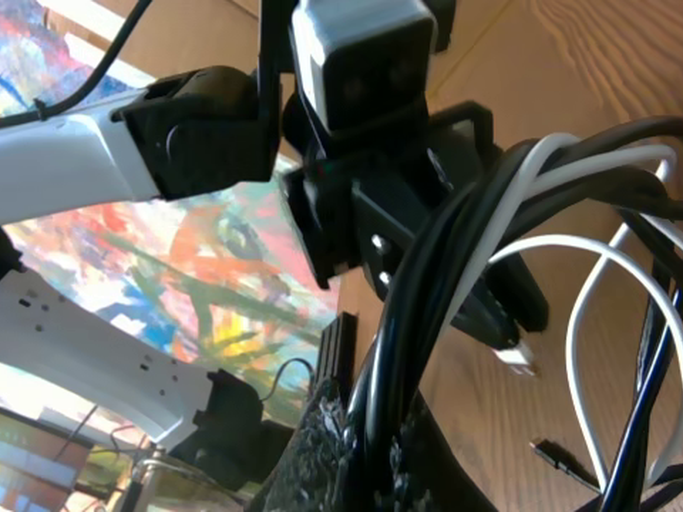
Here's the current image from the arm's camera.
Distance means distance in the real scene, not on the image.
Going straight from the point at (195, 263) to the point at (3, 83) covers 0.517 m.
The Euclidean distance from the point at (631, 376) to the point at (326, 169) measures 0.210 m.
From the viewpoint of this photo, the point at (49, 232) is 1.121 m away.
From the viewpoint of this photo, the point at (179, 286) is 1.211 m away.
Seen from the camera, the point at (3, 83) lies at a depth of 0.866 m.
